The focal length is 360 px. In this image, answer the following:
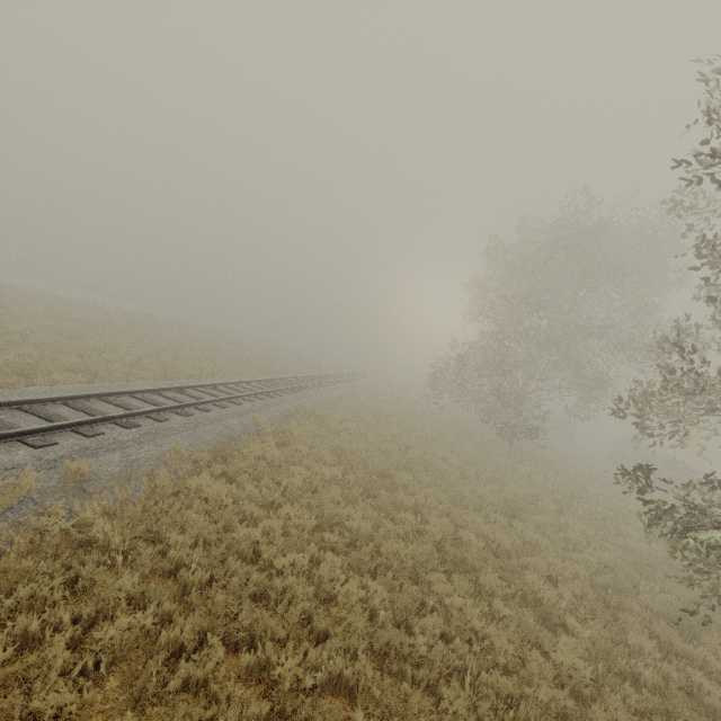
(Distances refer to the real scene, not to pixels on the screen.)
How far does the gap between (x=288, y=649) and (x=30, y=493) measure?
4774 mm

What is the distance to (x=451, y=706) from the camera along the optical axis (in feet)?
14.6

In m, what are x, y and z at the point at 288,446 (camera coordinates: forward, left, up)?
(11.80, 2.34, -2.82)

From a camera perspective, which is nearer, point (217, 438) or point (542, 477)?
point (217, 438)

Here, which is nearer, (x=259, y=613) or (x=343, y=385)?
(x=259, y=613)

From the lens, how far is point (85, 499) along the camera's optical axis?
6.22 metres

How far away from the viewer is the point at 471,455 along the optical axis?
19391 millimetres

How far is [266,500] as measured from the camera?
8.41 meters

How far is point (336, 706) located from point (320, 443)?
9.36 m

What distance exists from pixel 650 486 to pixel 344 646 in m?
7.91

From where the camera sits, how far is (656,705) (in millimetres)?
5641

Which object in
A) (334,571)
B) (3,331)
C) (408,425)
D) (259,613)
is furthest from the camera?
(408,425)

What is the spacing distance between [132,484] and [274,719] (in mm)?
5017

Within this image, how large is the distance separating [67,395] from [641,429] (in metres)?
15.2

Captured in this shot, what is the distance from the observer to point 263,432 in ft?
41.4

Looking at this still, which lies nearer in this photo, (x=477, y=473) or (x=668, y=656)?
(x=668, y=656)

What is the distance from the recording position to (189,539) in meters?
6.03

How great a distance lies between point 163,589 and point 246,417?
8635 millimetres

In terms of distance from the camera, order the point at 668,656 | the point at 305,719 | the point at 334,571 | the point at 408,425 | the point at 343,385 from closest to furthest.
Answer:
the point at 305,719 < the point at 334,571 < the point at 668,656 < the point at 408,425 < the point at 343,385

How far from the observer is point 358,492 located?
10.4 metres

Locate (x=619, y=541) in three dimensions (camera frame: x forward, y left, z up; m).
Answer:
(12.64, -9.07, -6.34)

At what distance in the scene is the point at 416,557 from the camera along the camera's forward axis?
757 cm
